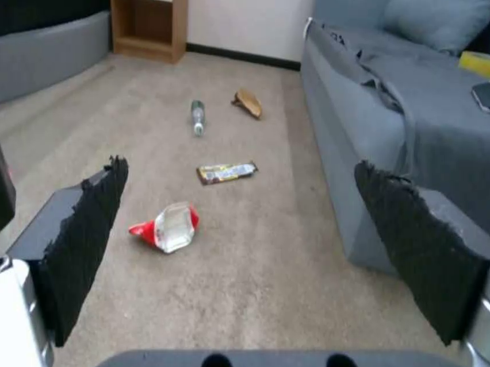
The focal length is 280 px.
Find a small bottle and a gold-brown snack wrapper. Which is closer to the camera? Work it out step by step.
Small bottle: pixel (198, 117), depth ≈ 110.3 cm
Gold-brown snack wrapper: pixel (226, 173), depth ≈ 90.2 cm
Comparison: 90.2 < 110.3
Answer: gold-brown snack wrapper
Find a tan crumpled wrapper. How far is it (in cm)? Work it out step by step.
Pixel: (248, 103)
Endpoints: (235, 93), (262, 111)
Apparent size = sqrt((262 - 235)^2 + (111 - 93)^2) = 32 px
True size ≈ 14.9 cm
Depth = focal length * true size / apparent size = 280 * 14.9 / 32 = 130.4 cm
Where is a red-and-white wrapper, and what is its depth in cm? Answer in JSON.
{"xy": [167, 227], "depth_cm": 63.7}
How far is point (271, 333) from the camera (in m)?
0.528
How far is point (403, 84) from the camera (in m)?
0.633
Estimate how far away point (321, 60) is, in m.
1.143
